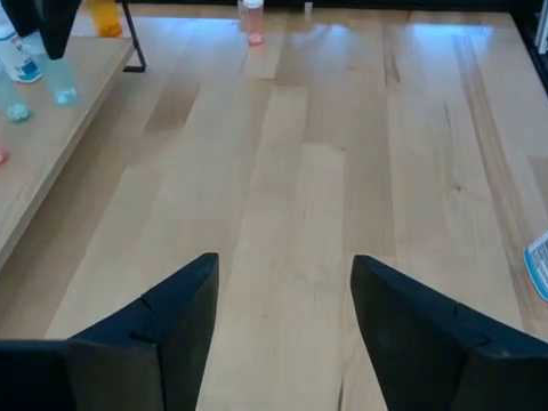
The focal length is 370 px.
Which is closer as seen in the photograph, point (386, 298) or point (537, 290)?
point (386, 298)

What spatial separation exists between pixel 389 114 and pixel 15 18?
0.380 m

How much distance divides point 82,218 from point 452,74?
0.473m

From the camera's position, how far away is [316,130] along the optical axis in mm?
425

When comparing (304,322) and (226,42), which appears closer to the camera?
(304,322)

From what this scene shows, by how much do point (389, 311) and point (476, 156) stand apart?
37.5cm

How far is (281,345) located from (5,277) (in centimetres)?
25.6

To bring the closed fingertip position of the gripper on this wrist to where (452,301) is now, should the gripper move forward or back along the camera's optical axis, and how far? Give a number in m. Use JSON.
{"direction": "back", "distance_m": 0.035}

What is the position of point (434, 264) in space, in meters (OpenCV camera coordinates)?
(0.138, 0.051, 0.325)

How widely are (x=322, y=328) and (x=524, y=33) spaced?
1.708ft

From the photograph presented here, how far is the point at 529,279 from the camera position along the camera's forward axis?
316 mm

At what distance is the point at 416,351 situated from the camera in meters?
0.072

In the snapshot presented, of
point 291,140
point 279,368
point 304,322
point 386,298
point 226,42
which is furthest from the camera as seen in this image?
point 226,42

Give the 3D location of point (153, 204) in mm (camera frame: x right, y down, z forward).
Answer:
(-122, -1, 366)

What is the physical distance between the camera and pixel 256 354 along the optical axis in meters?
0.282

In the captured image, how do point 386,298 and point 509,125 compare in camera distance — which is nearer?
point 386,298

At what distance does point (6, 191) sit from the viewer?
322mm

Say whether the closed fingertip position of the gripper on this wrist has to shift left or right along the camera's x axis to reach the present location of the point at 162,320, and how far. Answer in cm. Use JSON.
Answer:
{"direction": "left", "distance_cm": 2.4}

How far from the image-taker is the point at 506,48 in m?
0.518

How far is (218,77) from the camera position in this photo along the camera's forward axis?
0.489 meters

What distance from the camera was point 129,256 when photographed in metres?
0.332

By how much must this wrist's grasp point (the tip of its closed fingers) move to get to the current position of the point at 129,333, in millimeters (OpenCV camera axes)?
(-28, 1, -51)

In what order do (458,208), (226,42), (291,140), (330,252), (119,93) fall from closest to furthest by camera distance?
(330,252), (458,208), (291,140), (119,93), (226,42)

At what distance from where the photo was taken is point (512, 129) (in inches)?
16.63

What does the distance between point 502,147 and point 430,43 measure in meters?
0.205

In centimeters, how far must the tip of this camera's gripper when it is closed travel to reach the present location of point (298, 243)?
23.0

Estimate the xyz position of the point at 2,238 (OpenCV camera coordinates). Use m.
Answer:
(-0.227, 0.027, 0.294)
